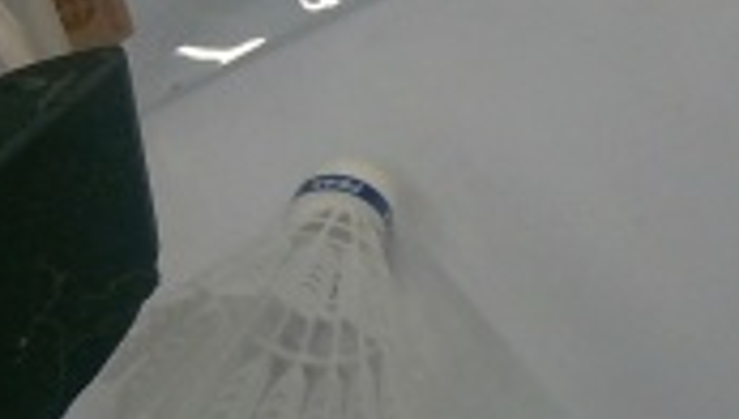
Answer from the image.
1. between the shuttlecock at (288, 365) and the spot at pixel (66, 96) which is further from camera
the shuttlecock at (288, 365)
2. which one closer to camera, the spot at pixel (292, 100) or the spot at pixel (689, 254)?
the spot at pixel (689, 254)
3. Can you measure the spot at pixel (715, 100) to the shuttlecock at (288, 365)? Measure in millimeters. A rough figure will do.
about 138 millimeters
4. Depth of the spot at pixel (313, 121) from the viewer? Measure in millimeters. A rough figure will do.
about 274 millimeters
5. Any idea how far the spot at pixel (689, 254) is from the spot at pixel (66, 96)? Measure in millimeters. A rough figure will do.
about 184 millimeters
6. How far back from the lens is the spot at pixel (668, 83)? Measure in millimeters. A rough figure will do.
about 263 millimeters
